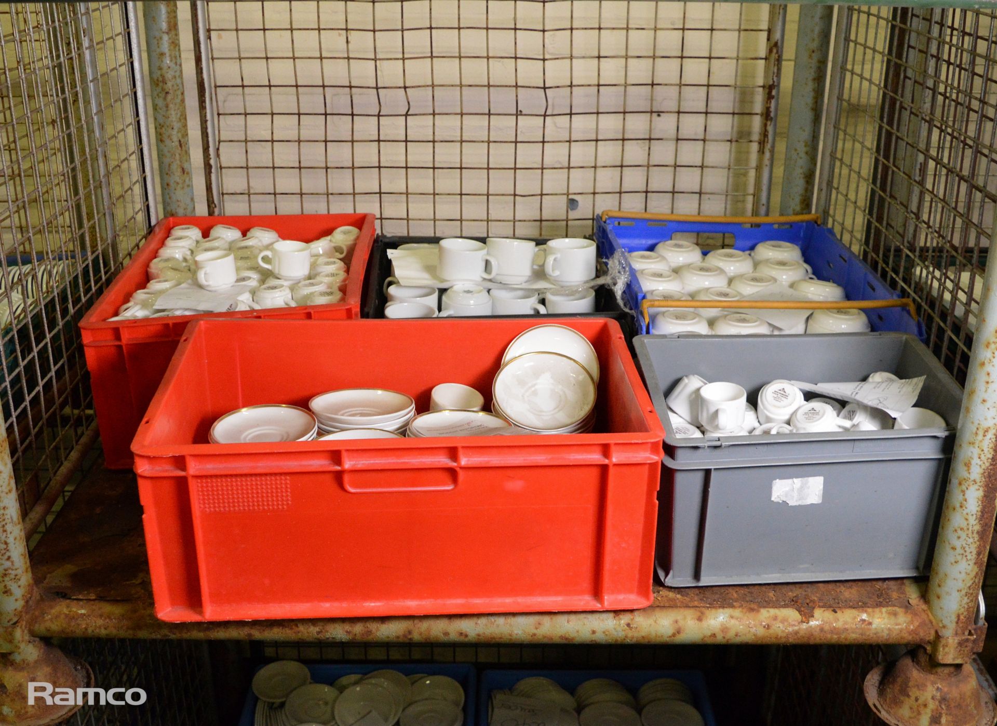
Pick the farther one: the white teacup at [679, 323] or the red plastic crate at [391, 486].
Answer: white teacup
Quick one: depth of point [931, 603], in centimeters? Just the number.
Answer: 180
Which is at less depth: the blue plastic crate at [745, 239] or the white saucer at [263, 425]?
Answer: white saucer
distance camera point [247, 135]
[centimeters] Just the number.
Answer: 278
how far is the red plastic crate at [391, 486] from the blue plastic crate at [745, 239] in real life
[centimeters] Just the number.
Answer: 105
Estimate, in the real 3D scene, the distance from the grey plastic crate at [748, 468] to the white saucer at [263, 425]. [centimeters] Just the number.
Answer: 63
